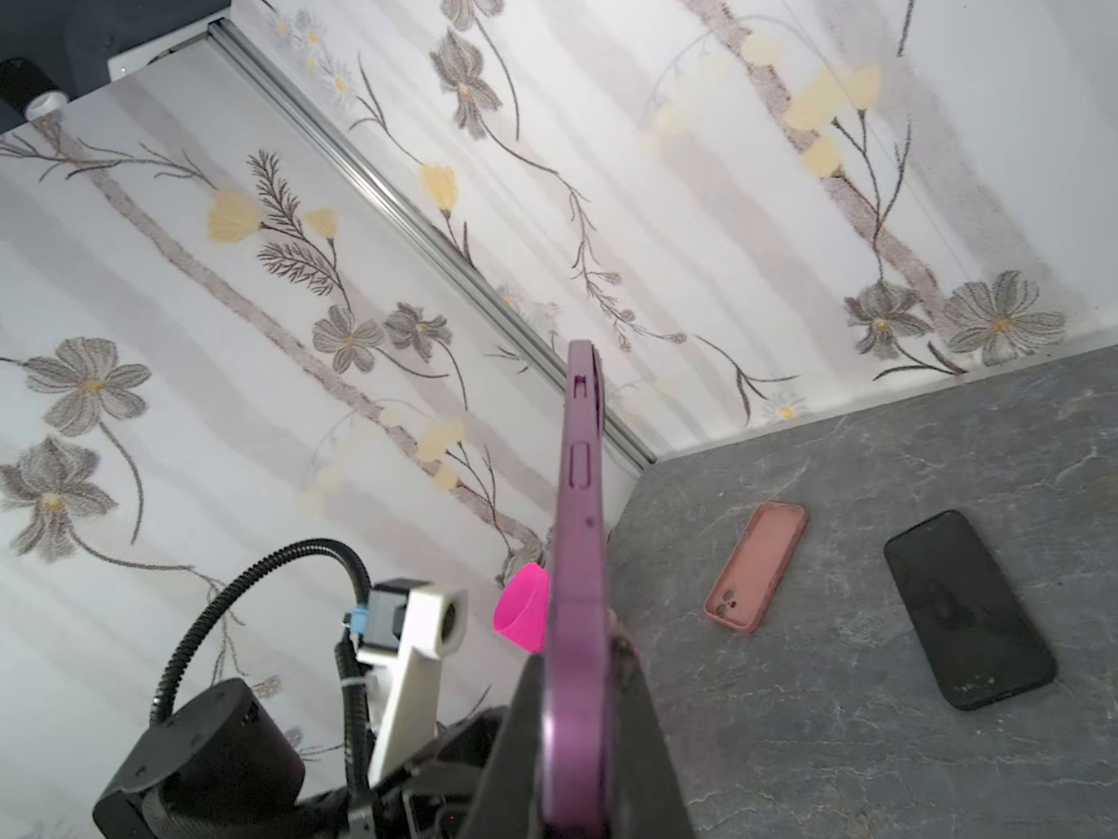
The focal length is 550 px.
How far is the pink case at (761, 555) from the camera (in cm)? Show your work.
Physical size ≈ 15.3 cm
Edge pixels: (726, 627), (788, 503)
Size in pixels = √((788 − 726)² + (627 − 503)²) = 139 px
Depth = focal length × physical size / size in pixels = 550 × 15.3 / 139 = 60.5 cm
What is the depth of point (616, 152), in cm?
67.6
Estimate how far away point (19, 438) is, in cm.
60.5
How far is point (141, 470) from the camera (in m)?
0.655
